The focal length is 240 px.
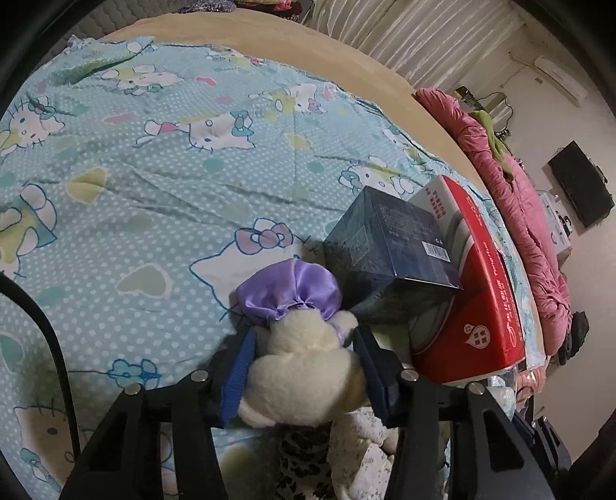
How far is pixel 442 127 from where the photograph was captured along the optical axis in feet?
2.63

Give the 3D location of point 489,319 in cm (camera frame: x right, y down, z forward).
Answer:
(12.4, 3.4, 12.2)

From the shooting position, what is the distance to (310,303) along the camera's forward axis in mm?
122

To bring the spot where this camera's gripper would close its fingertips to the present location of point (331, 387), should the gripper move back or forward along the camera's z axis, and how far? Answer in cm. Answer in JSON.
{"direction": "back", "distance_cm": 4.3}

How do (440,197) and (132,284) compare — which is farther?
(440,197)

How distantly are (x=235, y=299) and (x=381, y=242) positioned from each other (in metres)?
0.09

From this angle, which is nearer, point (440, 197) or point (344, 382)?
point (344, 382)

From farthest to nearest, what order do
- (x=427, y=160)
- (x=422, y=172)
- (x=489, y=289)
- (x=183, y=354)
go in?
(x=427, y=160), (x=422, y=172), (x=489, y=289), (x=183, y=354)

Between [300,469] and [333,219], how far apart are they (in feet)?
0.64

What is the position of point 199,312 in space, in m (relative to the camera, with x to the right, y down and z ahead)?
(-0.059, 0.024, 0.120)

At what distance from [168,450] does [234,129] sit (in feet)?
0.84

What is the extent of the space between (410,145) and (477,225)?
0.977 ft

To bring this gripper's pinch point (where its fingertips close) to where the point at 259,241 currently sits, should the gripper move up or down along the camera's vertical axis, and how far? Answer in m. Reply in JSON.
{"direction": "up", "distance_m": 0.054}

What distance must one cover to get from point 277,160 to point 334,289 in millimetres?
141

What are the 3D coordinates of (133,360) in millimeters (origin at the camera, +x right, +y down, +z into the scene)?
(-86, 46, 88)

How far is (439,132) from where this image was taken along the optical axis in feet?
2.20

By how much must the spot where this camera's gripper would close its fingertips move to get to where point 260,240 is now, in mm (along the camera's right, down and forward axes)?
(-31, -55, 31)

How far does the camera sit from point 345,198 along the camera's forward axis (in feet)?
0.75

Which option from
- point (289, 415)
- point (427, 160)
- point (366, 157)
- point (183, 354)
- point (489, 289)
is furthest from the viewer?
point (427, 160)

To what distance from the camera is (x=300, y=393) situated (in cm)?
8.5

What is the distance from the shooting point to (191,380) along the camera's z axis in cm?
7.1

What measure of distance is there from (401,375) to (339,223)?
0.13 m

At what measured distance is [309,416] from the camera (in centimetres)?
8.4

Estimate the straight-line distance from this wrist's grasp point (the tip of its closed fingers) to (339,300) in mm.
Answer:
25

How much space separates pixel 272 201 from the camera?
18.1 cm

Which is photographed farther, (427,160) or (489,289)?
(427,160)

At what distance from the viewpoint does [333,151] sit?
25.8 centimetres
